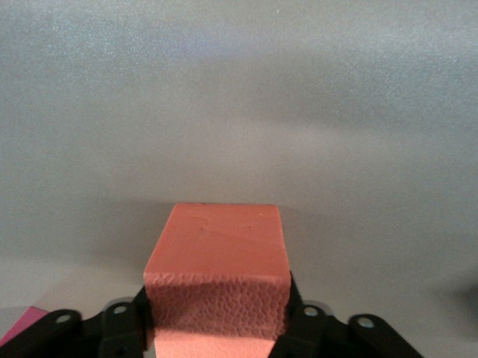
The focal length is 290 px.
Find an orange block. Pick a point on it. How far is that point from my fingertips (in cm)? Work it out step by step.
Where the fingertips would meet: at (223, 291), depth ≈ 16.4 cm
Orange block: at (218, 272), depth ≈ 11.9 cm
Ahead = object depth − fingertip depth = 11.9 − 16.4 = -4.5 cm
Right of the fingertips ≈ 0.1 cm
Down from the fingertips ≈ -2.5 cm
Total distance = √(ahead² + right² + down²) = √((-4.5)² + 0.1² + (-2.5)²) = 5.1 cm
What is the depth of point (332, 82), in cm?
14.3
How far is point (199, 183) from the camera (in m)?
0.166
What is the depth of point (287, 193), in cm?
16.6
